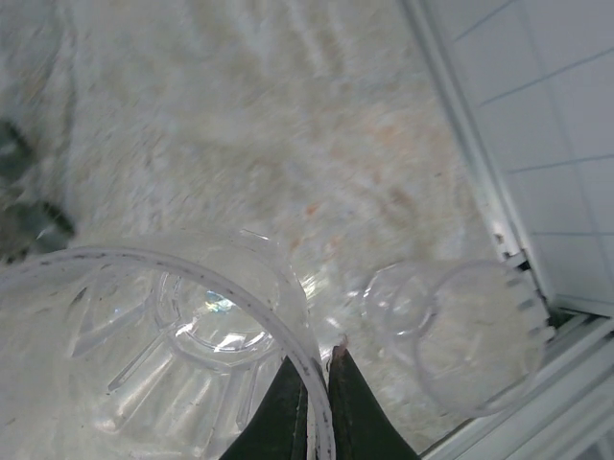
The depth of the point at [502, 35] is 29.2 centimetres.
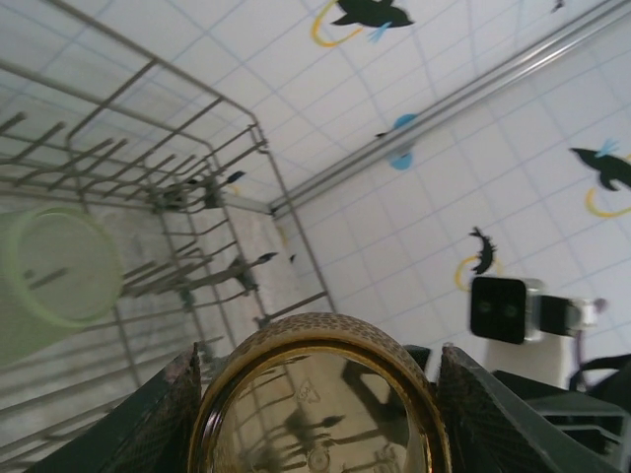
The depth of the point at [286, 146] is 62.6 centimetres.
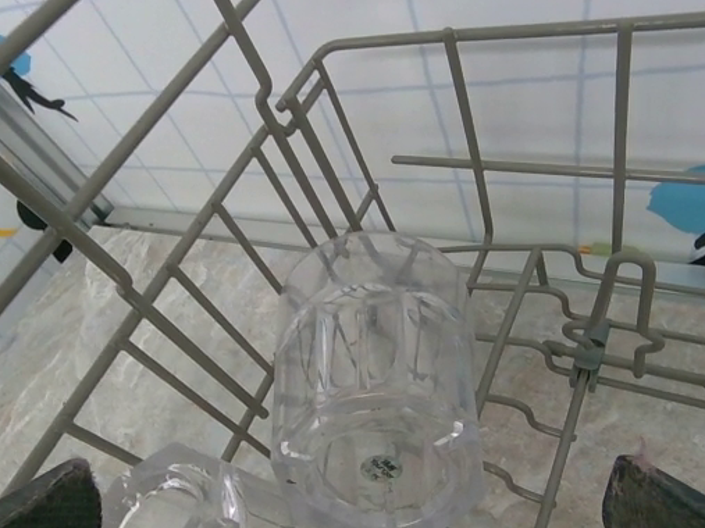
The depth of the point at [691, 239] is 31.1 centimetres.
